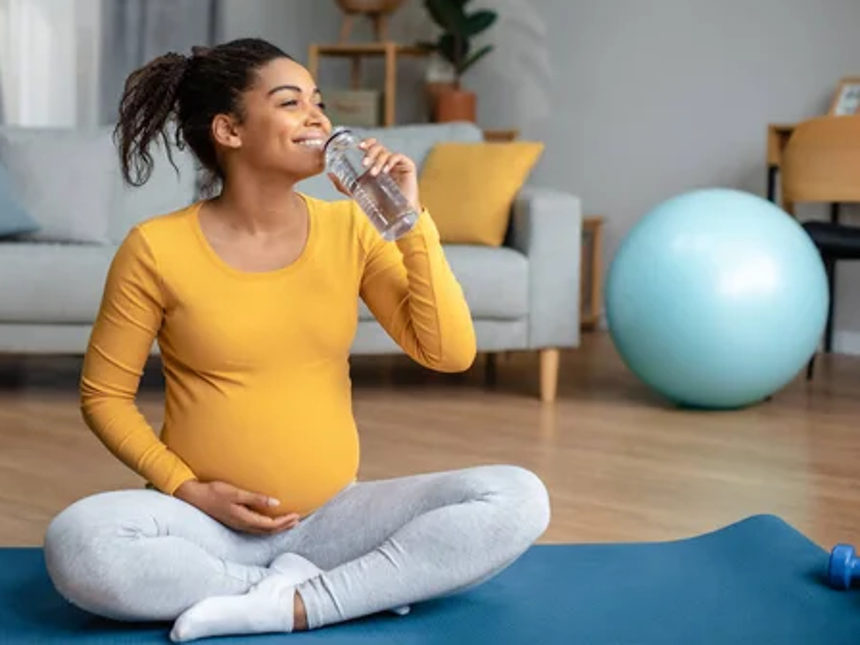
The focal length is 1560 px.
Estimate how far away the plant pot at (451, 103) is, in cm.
585.5
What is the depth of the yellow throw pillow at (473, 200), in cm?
440.2
